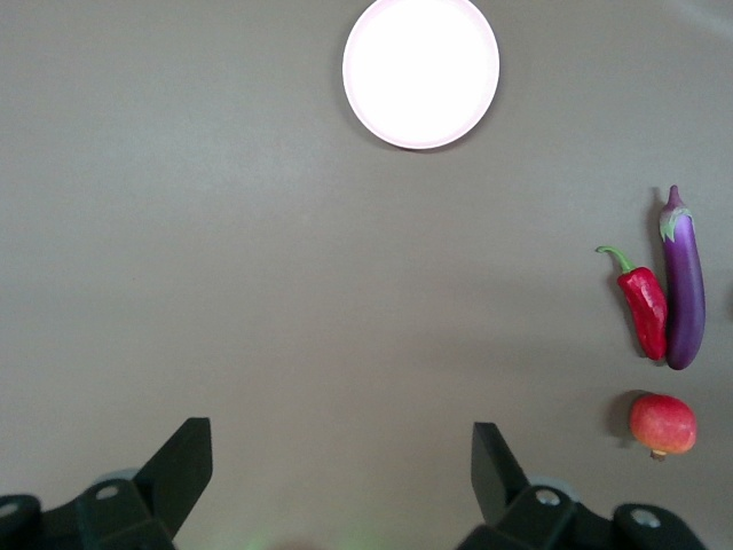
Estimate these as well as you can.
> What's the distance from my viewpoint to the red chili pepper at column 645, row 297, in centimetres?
The red chili pepper at column 645, row 297 has a depth from the camera of 58.5 cm.
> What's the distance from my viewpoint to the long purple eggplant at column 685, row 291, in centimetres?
The long purple eggplant at column 685, row 291 has a depth from the camera of 58.1 cm.
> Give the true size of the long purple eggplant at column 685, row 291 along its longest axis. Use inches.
The longest measurement of the long purple eggplant at column 685, row 291 is around 9.2 in.
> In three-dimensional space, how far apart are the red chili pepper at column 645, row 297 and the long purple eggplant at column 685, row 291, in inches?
The real-world distance between the red chili pepper at column 645, row 297 and the long purple eggplant at column 685, row 291 is approximately 2.0 in.
